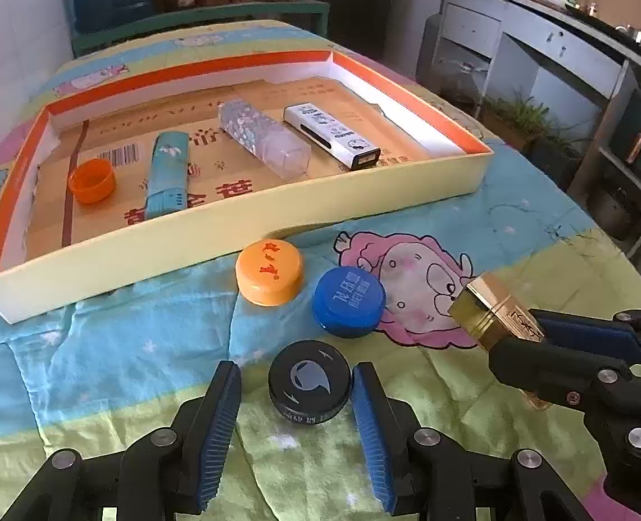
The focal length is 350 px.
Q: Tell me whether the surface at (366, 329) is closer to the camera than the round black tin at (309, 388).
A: No.
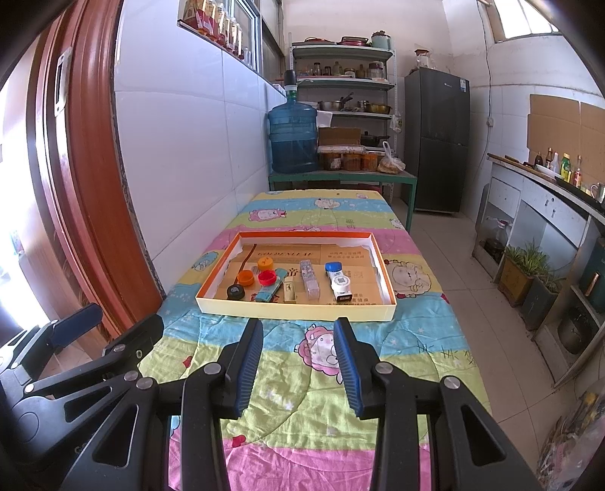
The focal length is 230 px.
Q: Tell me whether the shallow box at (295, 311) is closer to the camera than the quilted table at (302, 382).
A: No.
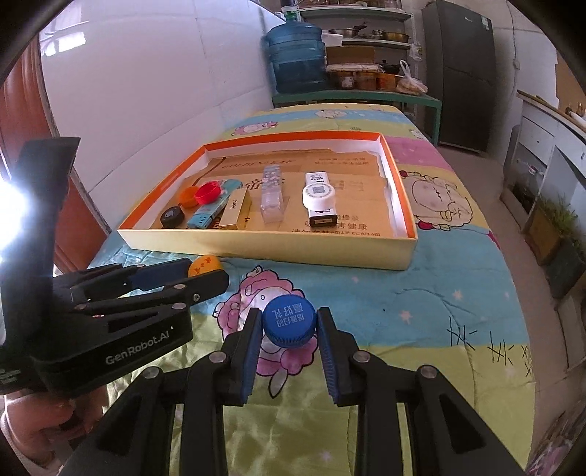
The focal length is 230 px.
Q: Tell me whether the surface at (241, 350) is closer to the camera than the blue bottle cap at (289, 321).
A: Yes.
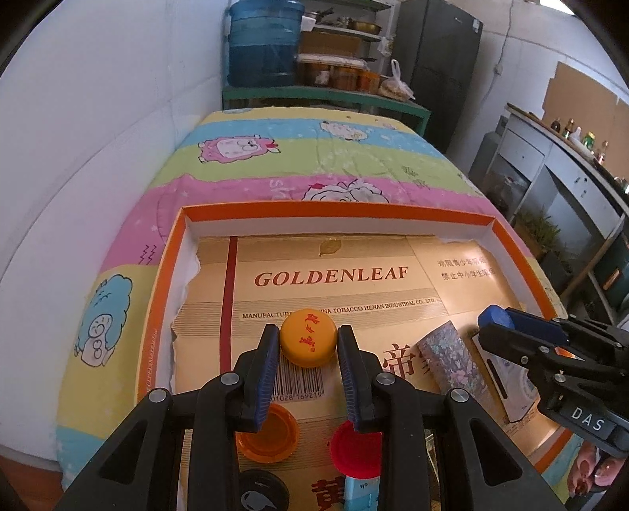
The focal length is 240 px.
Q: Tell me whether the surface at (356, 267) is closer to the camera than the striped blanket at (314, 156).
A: Yes.
